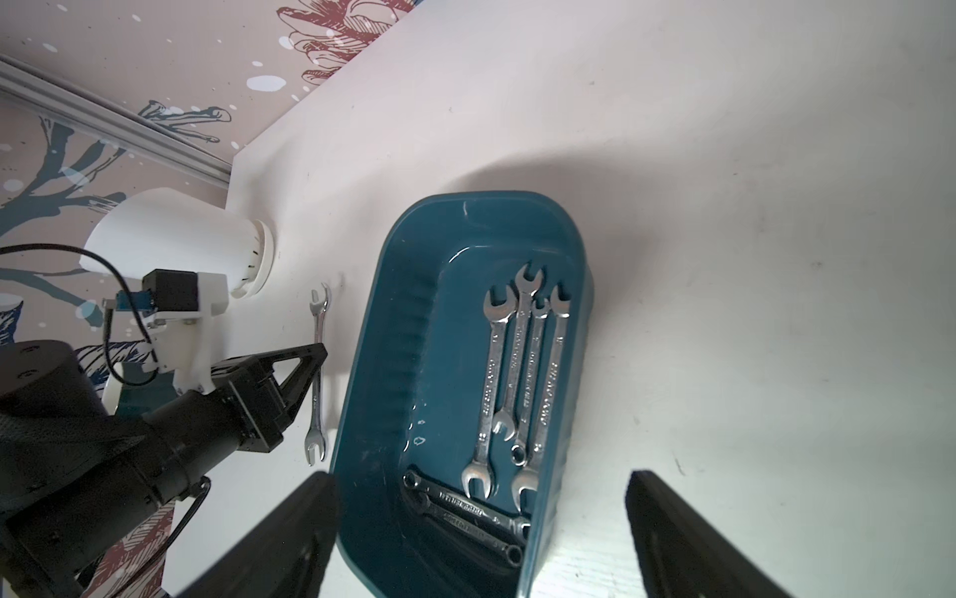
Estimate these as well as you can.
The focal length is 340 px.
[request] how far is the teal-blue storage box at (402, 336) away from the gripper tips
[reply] 202 millimeters.
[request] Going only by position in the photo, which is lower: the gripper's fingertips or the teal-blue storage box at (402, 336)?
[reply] The gripper's fingertips.
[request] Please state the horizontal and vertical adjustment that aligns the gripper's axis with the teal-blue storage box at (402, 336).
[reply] Left: 66 millimeters, down: 68 millimeters.
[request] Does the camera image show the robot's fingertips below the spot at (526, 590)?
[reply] No.
